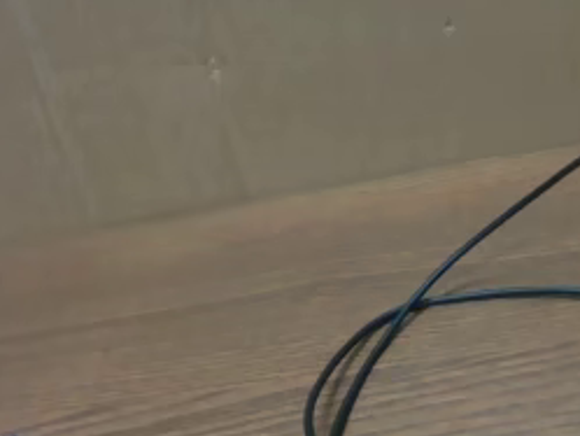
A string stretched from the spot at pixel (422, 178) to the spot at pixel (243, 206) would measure 6.2 inches.
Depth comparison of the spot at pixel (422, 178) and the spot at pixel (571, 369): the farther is the spot at pixel (422, 178).
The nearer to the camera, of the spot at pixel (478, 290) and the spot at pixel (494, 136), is the spot at pixel (478, 290).
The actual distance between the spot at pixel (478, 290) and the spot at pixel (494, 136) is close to 7.8 inches.
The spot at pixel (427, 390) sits 15.2 inches from the camera.
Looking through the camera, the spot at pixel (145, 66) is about 24.8 inches away.
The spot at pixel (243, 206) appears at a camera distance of 26.1 inches.
